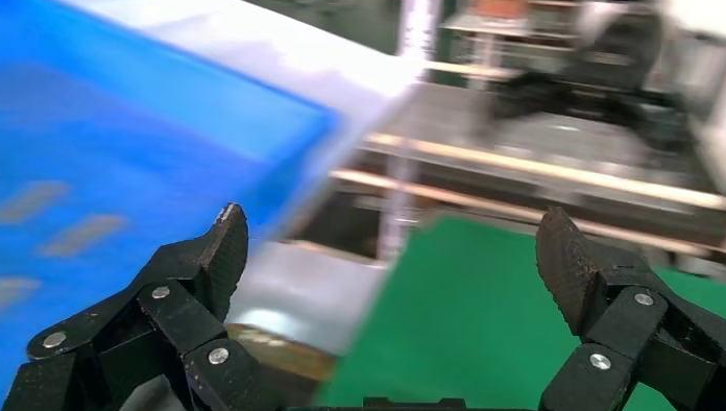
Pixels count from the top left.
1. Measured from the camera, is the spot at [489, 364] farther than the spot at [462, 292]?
no
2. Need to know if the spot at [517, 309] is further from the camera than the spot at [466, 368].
yes
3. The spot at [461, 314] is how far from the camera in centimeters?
65.1 cm
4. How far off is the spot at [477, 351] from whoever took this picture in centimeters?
59.8 cm
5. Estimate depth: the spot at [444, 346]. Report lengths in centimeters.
60.1 cm
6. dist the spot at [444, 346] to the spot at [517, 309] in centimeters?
13.6 cm
